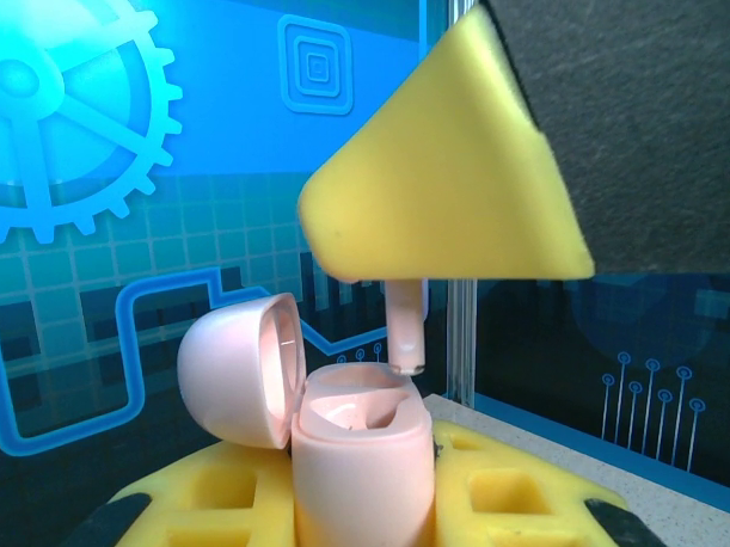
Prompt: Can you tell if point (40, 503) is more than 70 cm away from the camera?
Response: no

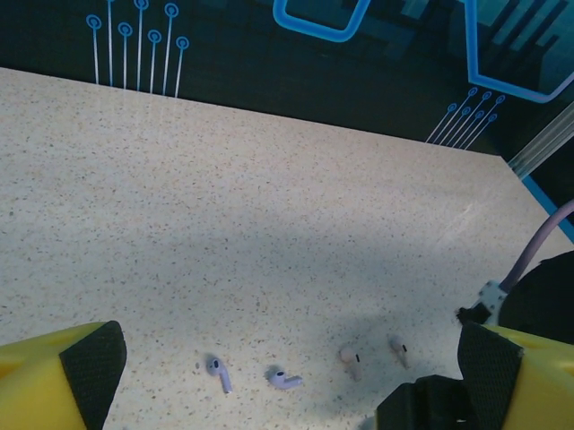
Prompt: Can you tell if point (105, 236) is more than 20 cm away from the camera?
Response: yes

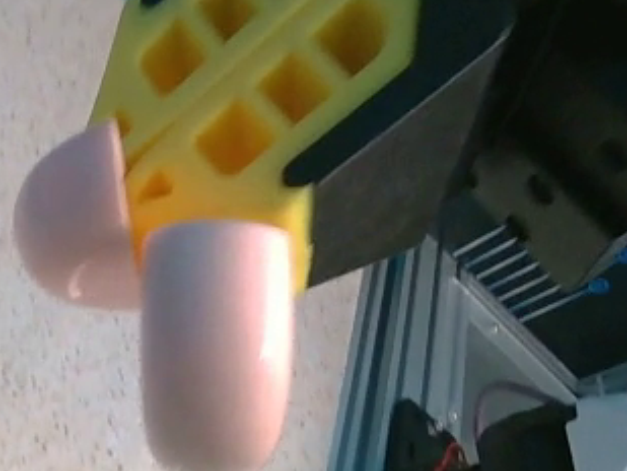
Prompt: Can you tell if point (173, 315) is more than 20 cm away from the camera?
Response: no

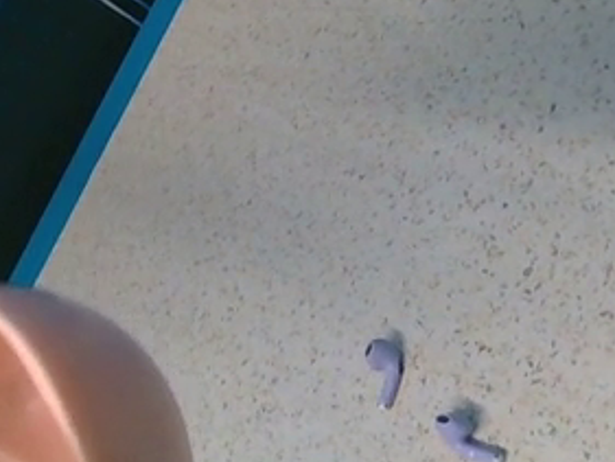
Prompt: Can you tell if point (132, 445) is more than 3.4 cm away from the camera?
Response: yes

